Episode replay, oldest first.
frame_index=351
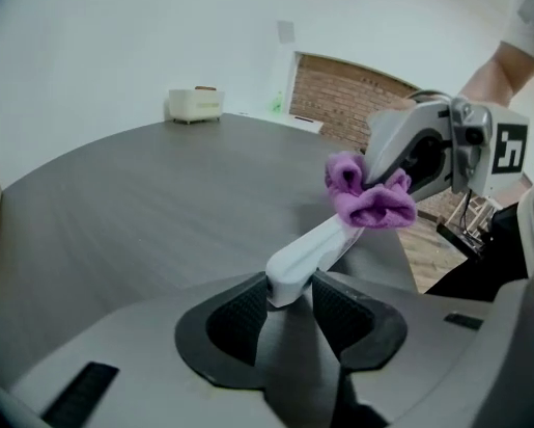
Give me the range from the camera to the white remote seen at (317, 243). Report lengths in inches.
4.3 inches
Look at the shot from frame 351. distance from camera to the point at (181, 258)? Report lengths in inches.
5.2 inches
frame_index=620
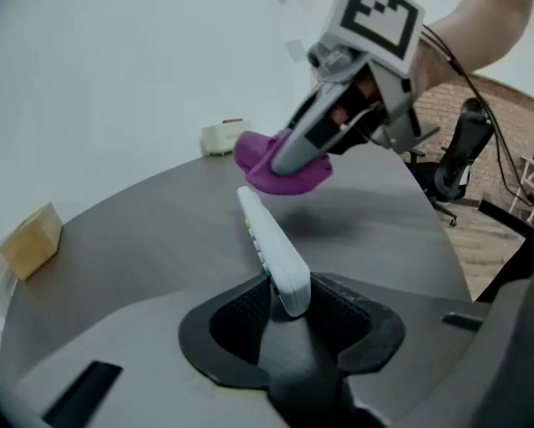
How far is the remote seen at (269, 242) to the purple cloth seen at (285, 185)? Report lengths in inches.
3.2 inches
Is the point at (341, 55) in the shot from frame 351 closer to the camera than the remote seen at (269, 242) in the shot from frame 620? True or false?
False
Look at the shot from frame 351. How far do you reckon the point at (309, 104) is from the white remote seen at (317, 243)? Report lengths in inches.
71.6 inches
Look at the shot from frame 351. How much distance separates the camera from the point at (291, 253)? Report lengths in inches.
4.0 inches
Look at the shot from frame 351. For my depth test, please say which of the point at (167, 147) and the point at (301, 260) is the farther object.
The point at (167, 147)
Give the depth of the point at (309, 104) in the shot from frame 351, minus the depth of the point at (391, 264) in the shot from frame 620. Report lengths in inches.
51.2 inches
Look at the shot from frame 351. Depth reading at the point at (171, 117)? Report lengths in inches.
21.4 inches
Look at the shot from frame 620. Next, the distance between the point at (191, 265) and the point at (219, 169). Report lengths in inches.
13.6 inches
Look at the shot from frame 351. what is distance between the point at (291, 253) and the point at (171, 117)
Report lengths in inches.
29.3 inches
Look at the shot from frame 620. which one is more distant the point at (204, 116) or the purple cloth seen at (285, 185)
The point at (204, 116)
